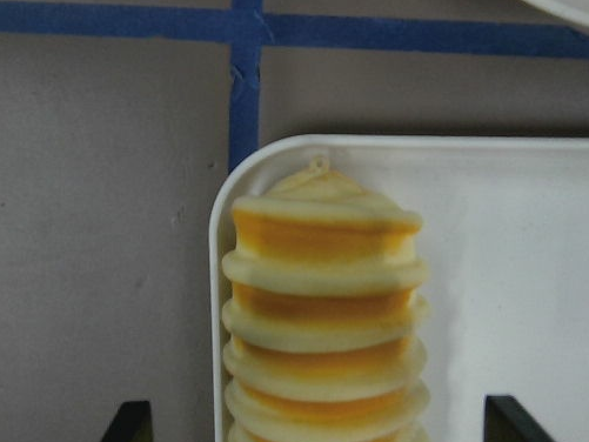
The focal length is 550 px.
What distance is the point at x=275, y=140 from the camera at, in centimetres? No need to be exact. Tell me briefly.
From the lens, the point at x=275, y=140 is about 18 cm away.

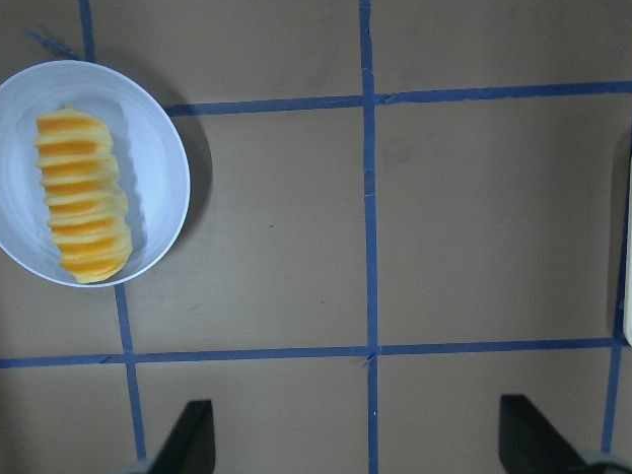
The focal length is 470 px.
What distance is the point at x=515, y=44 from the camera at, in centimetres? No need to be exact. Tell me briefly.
From the lens, the point at x=515, y=44 is about 40 cm away.

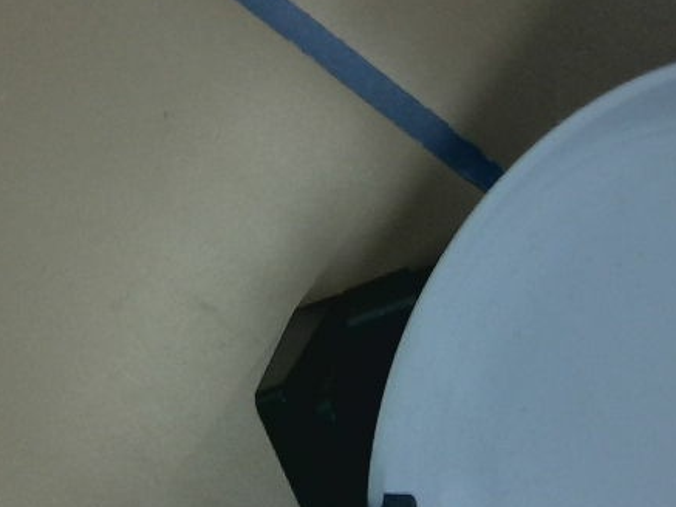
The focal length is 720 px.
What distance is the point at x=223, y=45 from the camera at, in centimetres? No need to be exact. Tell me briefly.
From the lens, the point at x=223, y=45 is about 22 cm away.

